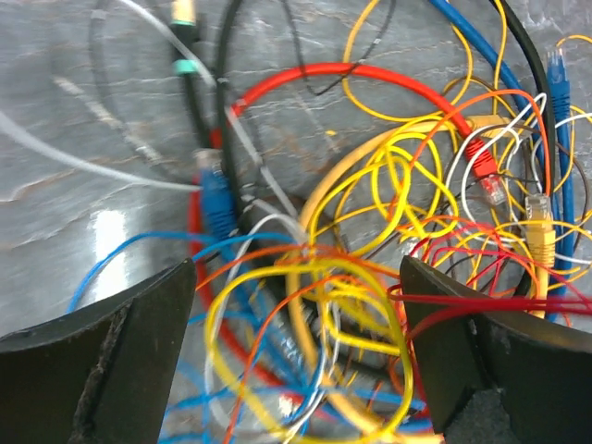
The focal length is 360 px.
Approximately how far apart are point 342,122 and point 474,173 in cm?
8.8

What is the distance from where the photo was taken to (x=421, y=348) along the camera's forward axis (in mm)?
125

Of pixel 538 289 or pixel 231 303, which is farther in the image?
pixel 538 289

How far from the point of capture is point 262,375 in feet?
0.631

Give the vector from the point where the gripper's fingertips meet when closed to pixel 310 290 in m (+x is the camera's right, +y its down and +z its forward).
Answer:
(0.006, 0.015, 0.032)

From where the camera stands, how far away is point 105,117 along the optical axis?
17.1cm

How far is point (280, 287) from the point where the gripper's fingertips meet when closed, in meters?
0.038

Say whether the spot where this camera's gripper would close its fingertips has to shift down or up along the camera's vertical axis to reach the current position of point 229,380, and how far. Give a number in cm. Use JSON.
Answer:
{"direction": "down", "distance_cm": 5.2}

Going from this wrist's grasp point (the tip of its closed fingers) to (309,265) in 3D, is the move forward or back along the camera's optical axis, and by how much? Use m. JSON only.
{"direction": "forward", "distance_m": 0.026}

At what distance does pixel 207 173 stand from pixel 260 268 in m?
0.052

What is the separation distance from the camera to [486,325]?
0.083 m

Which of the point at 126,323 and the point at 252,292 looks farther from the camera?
the point at 252,292

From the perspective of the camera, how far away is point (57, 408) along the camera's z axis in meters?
0.066

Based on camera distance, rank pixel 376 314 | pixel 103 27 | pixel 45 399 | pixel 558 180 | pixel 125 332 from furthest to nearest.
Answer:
pixel 558 180, pixel 376 314, pixel 103 27, pixel 125 332, pixel 45 399

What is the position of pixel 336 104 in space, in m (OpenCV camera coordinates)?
(0.020, -0.066, 0.202)

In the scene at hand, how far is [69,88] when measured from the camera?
0.167 metres

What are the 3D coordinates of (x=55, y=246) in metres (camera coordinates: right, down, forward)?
(-0.115, 0.011, 0.168)

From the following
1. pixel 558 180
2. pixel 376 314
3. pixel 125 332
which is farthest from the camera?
pixel 558 180

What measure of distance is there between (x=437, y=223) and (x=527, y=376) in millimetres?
161

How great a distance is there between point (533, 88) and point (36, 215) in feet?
0.961

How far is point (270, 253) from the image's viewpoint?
0.181 m

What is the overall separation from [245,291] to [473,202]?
15.1cm

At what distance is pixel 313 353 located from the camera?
0.177 metres

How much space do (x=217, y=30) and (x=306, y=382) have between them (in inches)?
7.11

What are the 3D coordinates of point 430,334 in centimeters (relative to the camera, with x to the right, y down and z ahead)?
(4.2, 3.6, 11.7)

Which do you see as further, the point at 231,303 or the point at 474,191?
the point at 474,191

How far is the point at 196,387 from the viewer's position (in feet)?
0.617
